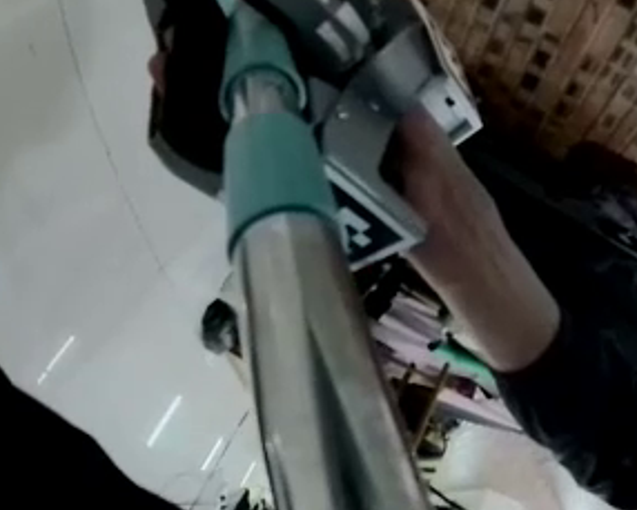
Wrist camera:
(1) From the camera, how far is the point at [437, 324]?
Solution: 123.9cm
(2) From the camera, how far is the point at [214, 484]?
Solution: 152.5cm
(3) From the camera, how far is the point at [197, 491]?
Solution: 135.6cm
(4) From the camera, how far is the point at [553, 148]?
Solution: 78.1cm
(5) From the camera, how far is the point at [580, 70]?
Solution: 64.0cm
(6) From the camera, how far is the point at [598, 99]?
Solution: 64.8cm
